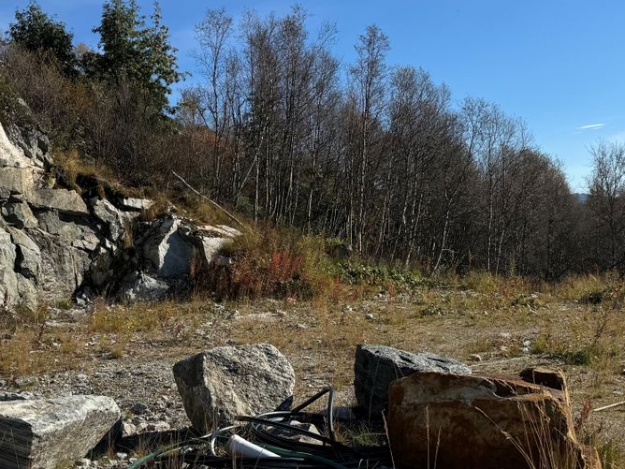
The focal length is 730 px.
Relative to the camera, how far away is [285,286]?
13.9 metres

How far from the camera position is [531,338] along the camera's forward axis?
10285 millimetres

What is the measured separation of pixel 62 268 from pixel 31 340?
3.58 metres

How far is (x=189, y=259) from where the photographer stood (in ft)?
45.1

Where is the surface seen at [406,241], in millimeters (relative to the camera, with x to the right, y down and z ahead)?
(3309, 289, 26268)

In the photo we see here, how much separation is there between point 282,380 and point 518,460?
200 centimetres

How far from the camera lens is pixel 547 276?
3415 cm

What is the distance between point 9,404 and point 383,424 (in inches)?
111

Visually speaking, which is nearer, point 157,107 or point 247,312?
point 247,312

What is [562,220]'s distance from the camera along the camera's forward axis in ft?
125

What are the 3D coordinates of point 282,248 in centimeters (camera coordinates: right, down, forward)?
(-63, 29, 1479)

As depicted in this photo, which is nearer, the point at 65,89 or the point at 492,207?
the point at 65,89

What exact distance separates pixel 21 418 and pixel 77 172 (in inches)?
390

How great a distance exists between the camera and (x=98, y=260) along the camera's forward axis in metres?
13.0

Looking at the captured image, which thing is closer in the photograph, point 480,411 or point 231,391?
point 480,411

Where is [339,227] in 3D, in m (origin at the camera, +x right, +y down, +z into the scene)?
(0.85, -0.20, 24.14)

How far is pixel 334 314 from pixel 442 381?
768 cm

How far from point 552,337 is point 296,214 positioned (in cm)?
1316

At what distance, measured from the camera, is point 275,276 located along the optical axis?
13.9 m

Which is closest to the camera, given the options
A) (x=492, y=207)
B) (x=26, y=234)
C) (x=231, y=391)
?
(x=231, y=391)

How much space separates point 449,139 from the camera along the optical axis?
31055mm

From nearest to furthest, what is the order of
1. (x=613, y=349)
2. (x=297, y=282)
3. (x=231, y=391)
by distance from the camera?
(x=231, y=391), (x=613, y=349), (x=297, y=282)

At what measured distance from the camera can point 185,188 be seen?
52.8 ft
